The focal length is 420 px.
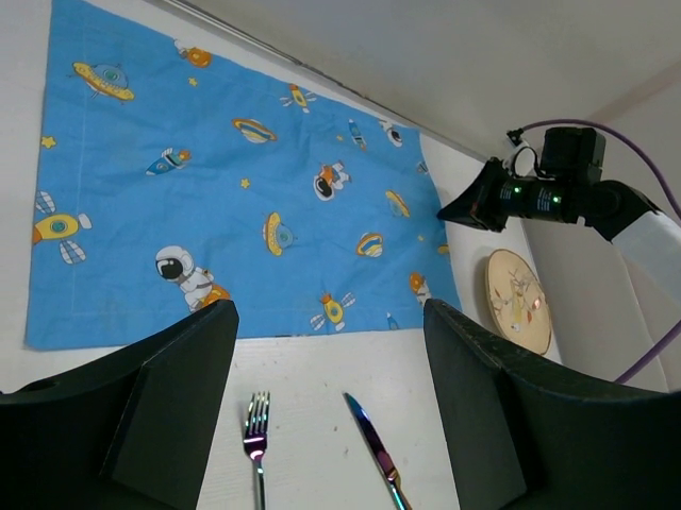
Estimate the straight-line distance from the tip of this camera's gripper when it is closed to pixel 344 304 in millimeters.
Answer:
358

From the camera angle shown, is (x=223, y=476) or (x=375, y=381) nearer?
(x=223, y=476)

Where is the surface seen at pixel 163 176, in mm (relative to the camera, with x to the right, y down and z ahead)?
(-181, -85, 416)

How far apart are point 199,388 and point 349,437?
37.4 centimetres

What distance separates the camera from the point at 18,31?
379mm

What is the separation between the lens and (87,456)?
0.210ft

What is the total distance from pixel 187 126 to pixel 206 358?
40.3cm

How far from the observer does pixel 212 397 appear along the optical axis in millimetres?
122

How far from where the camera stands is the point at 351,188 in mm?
589

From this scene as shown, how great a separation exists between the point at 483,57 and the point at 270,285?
0.527 metres

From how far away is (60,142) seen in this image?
1.200 feet

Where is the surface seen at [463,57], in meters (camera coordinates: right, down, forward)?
(0.195, -0.332, 0.673)

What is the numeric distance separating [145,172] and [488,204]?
456 millimetres

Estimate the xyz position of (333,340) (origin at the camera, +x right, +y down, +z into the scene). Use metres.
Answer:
(-0.011, 0.092, 0.480)

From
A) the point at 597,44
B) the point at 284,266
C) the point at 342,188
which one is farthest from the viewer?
the point at 597,44

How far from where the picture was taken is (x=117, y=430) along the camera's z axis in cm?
7.2

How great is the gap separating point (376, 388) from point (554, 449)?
454 millimetres

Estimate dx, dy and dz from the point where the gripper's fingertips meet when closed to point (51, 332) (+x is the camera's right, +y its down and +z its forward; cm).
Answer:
(-21.7, 3.8, 16.5)

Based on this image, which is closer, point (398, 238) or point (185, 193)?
point (185, 193)

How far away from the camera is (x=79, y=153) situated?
37.3 cm

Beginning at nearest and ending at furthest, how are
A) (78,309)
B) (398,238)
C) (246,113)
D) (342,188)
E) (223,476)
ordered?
(78,309)
(223,476)
(246,113)
(342,188)
(398,238)

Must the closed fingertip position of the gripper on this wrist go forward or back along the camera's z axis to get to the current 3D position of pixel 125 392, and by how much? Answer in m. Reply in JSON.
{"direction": "back", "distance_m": 0.075}

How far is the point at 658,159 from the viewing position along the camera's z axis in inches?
30.59

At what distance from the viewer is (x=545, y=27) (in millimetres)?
634

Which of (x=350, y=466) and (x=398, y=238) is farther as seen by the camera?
(x=398, y=238)

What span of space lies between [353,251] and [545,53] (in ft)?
1.583

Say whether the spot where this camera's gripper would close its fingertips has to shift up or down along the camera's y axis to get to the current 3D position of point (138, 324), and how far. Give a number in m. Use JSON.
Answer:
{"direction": "down", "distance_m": 0.038}
